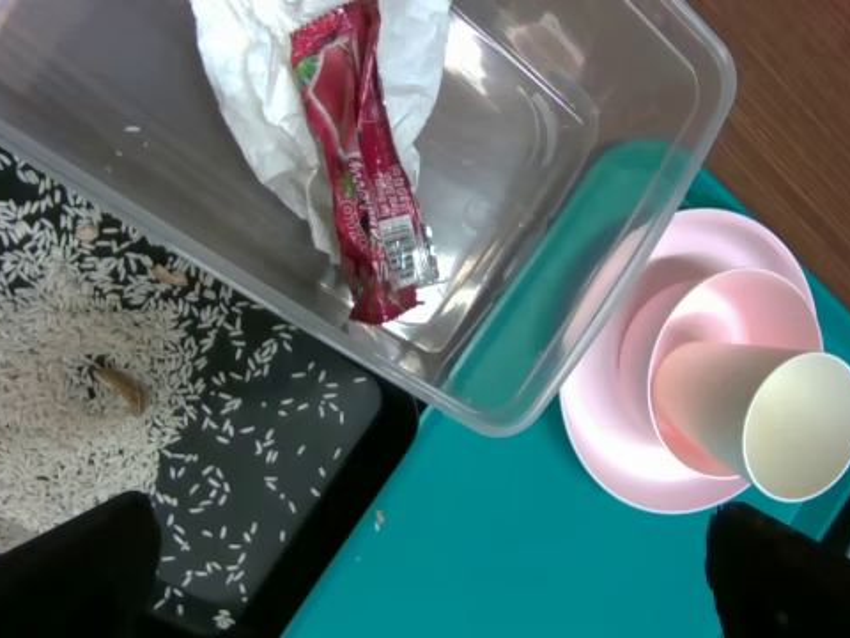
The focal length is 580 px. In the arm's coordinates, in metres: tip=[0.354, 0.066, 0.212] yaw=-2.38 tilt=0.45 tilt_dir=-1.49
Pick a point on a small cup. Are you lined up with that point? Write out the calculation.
Small cup: pixel (762, 401)
Where the gripper would land: (315, 338)
Error right in the image: about 0.197 m
Error up in the image: about -0.022 m
Image right, in the arm's axes = (cos(yaw), sin(yaw)) = (cos(-2.38), sin(-2.38)) = (-0.724, -0.690)
Image up, in the arm's axes = (-sin(yaw), cos(yaw)) = (0.690, -0.724)
Move = error right * image right + error up * image up = 0.197 * (-0.724, -0.690) + (-0.022) * (0.690, -0.724) = (-0.158, -0.120) m
Target = tip + move = (0.354, 0.066) + (-0.158, -0.120) = (0.196, -0.054) m
Length of the move = sqrt((-0.158)^2 + (-0.120)^2) = 0.198 m
Lined up (within 0.02 m)? 0.198 >= 0.02, so no
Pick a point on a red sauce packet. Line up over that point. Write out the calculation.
Red sauce packet: pixel (346, 46)
Where the gripper would land: (315, 338)
Error right in the image: about 0.010 m
Error up in the image: about 0.132 m
Image right, in the arm's axes = (cos(yaw), sin(yaw)) = (cos(-2.38), sin(-2.38)) = (-0.724, -0.690)
Image up, in the arm's axes = (-sin(yaw), cos(yaw)) = (0.690, -0.724)
Move = error right * image right + error up * image up = 0.010 * (-0.724, -0.690) + 0.132 * (0.690, -0.724) = (0.084, -0.102) m
Target = tip + move = (0.354, 0.066) + (0.084, -0.102) = (0.438, -0.036) m
Length of the move = sqrt(0.084^2 + (-0.102)^2) = 0.132 m
Lined up before the move (within 0.02 m)? 0.132 >= 0.02, so no
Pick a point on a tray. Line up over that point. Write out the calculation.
Tray: pixel (507, 552)
Where the gripper would land: (315, 338)
Error right in the image: about 0.113 m
Error up in the image: about -0.134 m
Image right, in the arm's axes = (cos(yaw), sin(yaw)) = (cos(-2.38), sin(-2.38)) = (-0.724, -0.690)
Image up, in the arm's axes = (-sin(yaw), cos(yaw)) = (0.690, -0.724)
Move = error right * image right + error up * image up = 0.113 * (-0.724, -0.690) + (-0.134) * (0.690, -0.724) = (-0.174, 0.019) m
Target = tip + move = (0.354, 0.066) + (-0.174, 0.019) = (0.180, 0.085) m
Length of the move = sqrt((-0.174)^2 + 0.019^2) = 0.175 m
Lined up before the move (within 0.02 m)? 0.175 >= 0.02, so no
